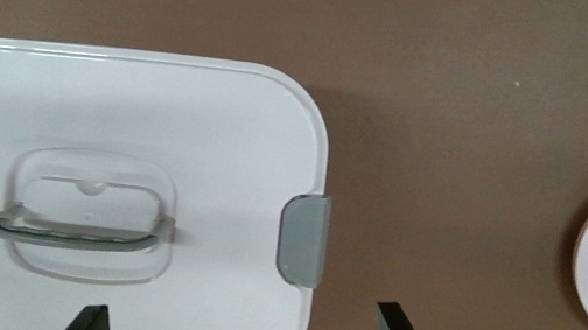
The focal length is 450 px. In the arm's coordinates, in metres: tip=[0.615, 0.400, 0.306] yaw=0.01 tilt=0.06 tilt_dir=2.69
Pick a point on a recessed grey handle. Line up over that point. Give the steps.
Recessed grey handle: at (82, 240)
Where the gripper would land: (268, 213)
Gap right in the image ≈ -0.128 m
Gap up in the image ≈ -0.016 m
Image right, in the arm's axes = (cos(yaw), sin(yaw)) = (cos(0.01), sin(0.01)) = (1.000, 0.010)
Image up, in the arm's axes = (-sin(yaw), cos(yaw)) = (-0.010, 1.000)
Move = gap right × image right + gap up × image up = -0.128 × (1.000, 0.010) + (-0.016) × (-0.010, 1.000) = (-0.128, -0.017) m
Target = tip + move = (0.615, 0.400) + (-0.128, -0.017) = (0.487, 0.383) m
Length of the move = √((-0.128)² + (-0.017)²) = 0.129 m
Lined up before the move (within 0.02 m)? 0.129 ≥ 0.02, so no
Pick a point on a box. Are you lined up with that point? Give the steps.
Box: at (106, 206)
Where the gripper would land: (268, 213)
Gap right in the image ≈ -0.116 m
Gap up in the image ≈ 0.005 m
Image right, in the arm's axes = (cos(yaw), sin(yaw)) = (cos(0.01), sin(0.01)) = (1.000, 0.010)
Image up, in the arm's axes = (-sin(yaw), cos(yaw)) = (-0.010, 1.000)
Move = gap right × image right + gap up × image up = -0.116 × (1.000, 0.010) + 0.005 × (-0.010, 1.000) = (-0.116, 0.004) m
Target = tip + move = (0.615, 0.400) + (-0.116, 0.004) = (0.499, 0.404) m
Length of the move = √((-0.116)² + 0.004²) = 0.116 m
Lined up (within 0.02 m)? 0.116 ≥ 0.02, so no
